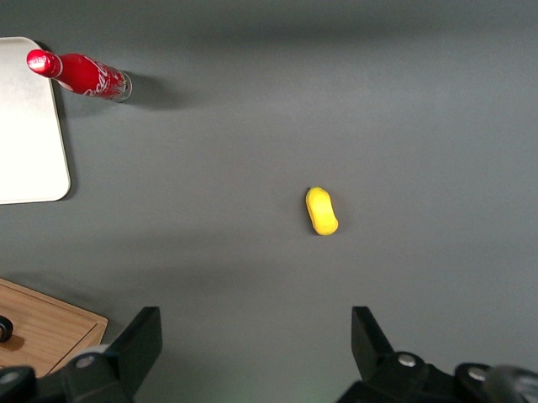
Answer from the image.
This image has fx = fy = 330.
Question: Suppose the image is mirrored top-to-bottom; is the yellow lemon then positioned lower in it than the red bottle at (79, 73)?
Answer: no

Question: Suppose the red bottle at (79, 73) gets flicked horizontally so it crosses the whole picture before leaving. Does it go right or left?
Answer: right

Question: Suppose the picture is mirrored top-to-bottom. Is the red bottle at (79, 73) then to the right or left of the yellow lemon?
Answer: left

